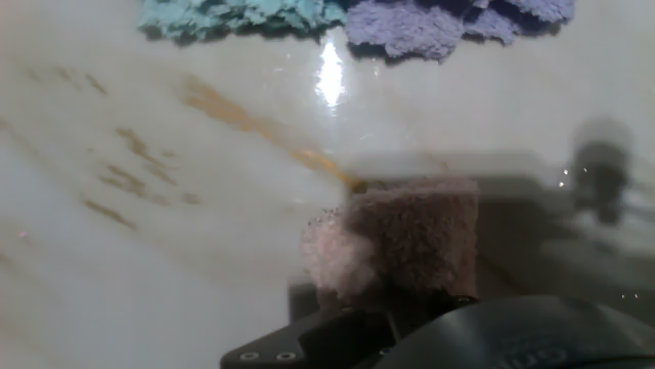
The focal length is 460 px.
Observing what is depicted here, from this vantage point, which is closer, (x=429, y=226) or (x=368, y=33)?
(x=429, y=226)

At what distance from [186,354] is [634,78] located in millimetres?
263

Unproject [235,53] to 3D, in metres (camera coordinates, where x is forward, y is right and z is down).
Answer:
(0.227, -0.048, -0.065)

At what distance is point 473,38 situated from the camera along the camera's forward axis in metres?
0.224

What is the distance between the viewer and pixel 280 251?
0.237m

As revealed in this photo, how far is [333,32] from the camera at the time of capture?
224 millimetres

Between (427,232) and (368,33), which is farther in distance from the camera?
(368,33)

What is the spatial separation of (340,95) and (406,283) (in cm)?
10.7

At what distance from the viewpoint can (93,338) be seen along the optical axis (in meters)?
0.243

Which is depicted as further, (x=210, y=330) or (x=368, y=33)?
(x=210, y=330)

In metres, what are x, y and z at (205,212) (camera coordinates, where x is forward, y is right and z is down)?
(0.235, -0.066, 0.013)

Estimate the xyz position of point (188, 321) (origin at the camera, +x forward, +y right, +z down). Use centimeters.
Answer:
(24.2, -7.6, 7.0)

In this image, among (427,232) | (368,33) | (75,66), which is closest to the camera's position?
(427,232)

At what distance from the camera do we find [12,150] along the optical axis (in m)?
0.233

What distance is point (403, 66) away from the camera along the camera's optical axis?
226mm

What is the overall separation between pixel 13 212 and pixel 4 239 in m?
0.015

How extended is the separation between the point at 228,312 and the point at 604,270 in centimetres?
19.3

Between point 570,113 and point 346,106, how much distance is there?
109mm

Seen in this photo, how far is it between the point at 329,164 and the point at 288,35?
66 millimetres

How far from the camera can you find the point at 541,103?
22.7 centimetres

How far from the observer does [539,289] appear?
237mm

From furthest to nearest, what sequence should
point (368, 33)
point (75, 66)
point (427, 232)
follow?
point (75, 66)
point (368, 33)
point (427, 232)

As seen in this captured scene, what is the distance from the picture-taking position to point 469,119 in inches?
8.98
